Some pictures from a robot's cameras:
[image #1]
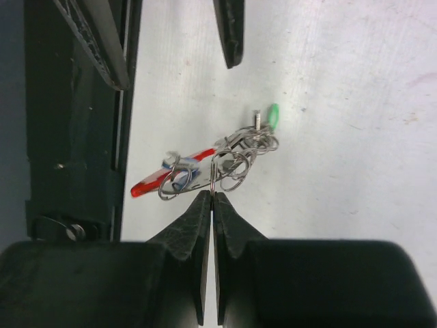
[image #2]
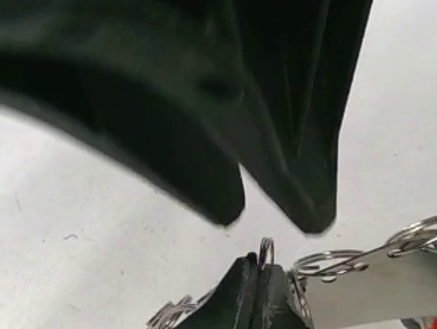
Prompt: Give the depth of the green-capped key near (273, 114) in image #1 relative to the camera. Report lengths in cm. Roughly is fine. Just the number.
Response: 34

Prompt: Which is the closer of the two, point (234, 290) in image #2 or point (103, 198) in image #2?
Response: point (234, 290) in image #2

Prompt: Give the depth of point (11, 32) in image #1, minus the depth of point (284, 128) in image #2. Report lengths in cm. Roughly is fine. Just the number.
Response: 23

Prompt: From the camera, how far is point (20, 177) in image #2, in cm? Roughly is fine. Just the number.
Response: 44

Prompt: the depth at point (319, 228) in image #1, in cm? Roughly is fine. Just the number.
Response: 37

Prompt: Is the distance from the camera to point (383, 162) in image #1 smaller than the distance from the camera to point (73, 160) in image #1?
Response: Yes

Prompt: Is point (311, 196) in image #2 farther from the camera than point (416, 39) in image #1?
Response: No

